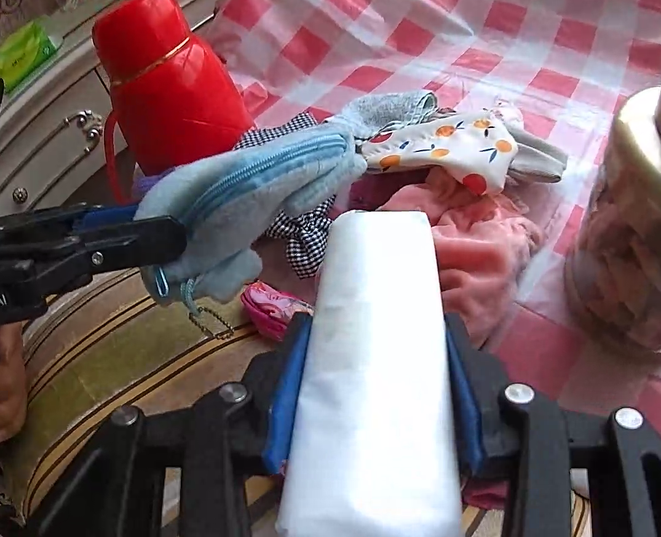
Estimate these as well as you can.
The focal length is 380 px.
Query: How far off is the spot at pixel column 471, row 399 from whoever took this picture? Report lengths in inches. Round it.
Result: About 3 inches
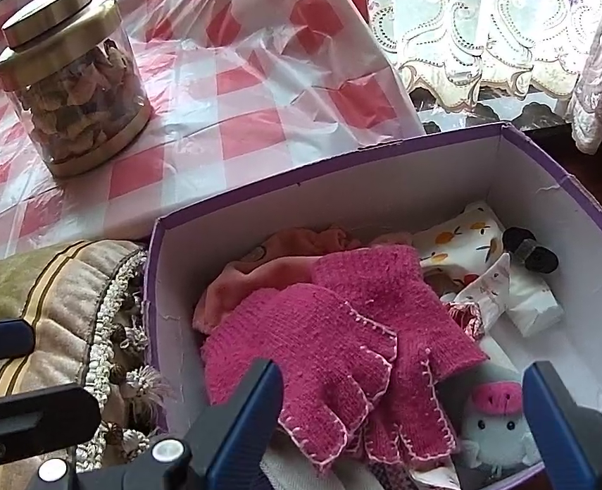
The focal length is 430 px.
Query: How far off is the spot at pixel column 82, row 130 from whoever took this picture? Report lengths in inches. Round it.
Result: About 15 inches
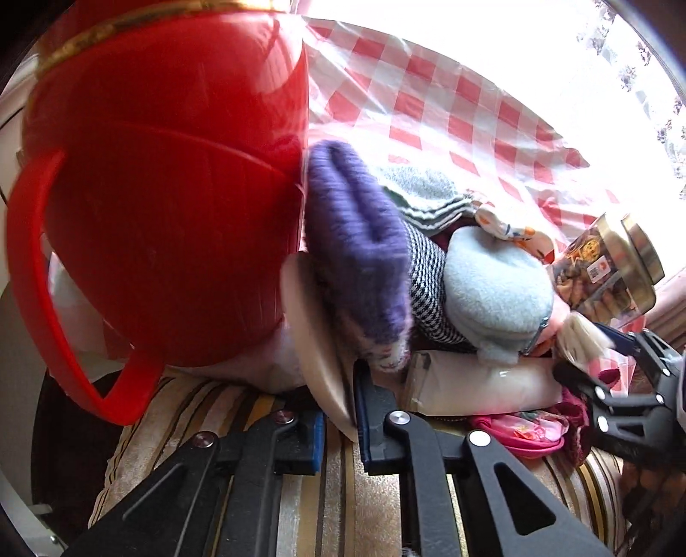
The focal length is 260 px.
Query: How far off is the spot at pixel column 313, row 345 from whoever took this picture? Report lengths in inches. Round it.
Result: About 3 inches
